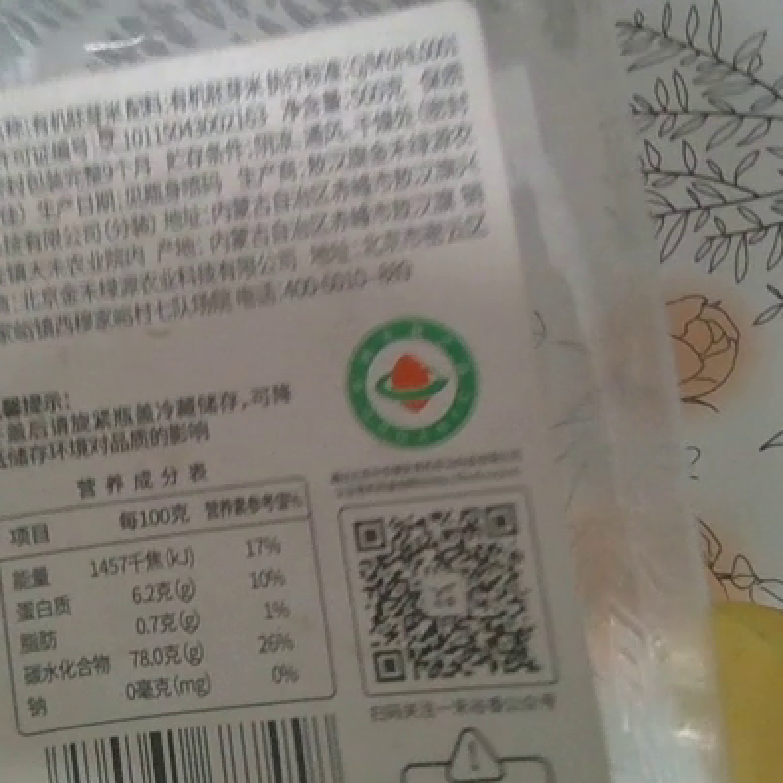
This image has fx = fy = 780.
Prompt: To get the label to the bottle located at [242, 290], which way does it have to go in the frame: down or up?
Response: Up

Prompt: Identify the direction, left or right, in which the bottle must move to be horizontally centred in the picture.
Response: Right

Prompt: Which direction must the label be moved, horizontally, to be centred in the photograph?
Response: Right

